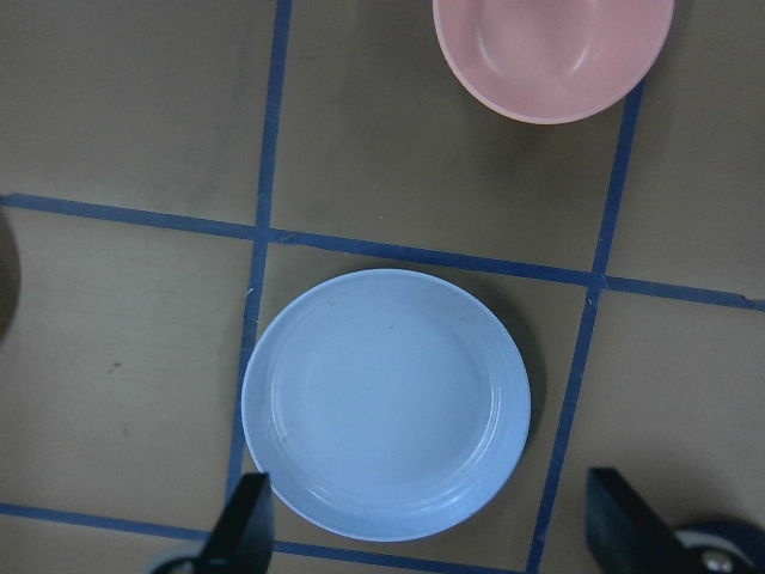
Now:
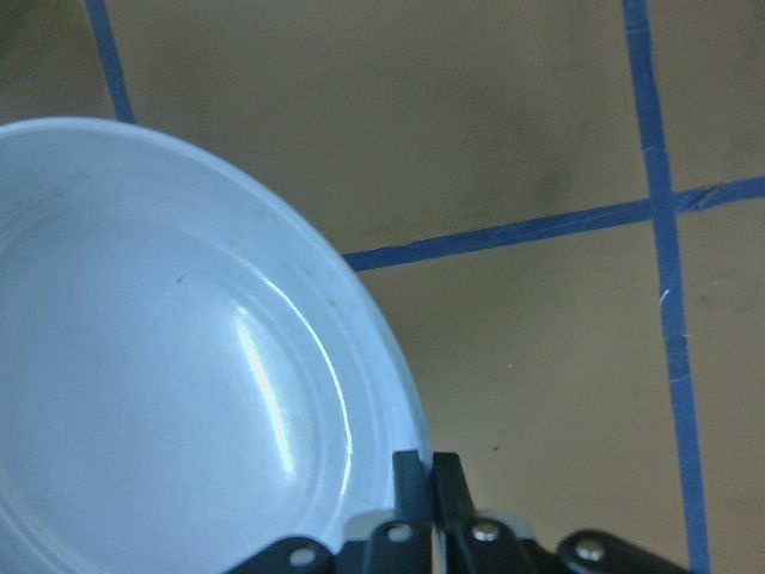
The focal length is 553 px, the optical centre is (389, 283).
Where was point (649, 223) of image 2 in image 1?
[251, 242]
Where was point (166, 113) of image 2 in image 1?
out of view
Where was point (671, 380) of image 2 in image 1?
[242, 349]
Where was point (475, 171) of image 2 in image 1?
[151, 170]
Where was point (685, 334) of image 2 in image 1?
[257, 320]
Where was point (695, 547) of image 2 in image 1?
[232, 467]
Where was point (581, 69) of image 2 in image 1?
[233, 131]
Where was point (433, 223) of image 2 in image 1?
[115, 194]
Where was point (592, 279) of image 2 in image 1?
[208, 266]
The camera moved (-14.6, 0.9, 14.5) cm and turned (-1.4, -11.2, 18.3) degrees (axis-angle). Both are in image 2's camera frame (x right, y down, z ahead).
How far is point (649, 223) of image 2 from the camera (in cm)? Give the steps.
Match in image 1: (251, 242)
Lens distortion: small
Corrected for the turn = (251, 242) rotated by (1.4, 11.2, -18.3) degrees = (352, 257)
Shift in x = 352 - 649 = -297 px
Pixels from centre = 352 - 389 = -37 px
Depth = (focal length × move right - pixels from centre × move ahead) / shift = (553 × (-14.6) - (-37) × 14.5) / (-297) = (-8073.8 - (-536.5)) / (-297) = -7537.3 / (-297) = 25.4 cm
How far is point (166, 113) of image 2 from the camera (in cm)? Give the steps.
Match in image 1: out of view, so can't triangulate
Depth by eye ≈ 27.4 cm
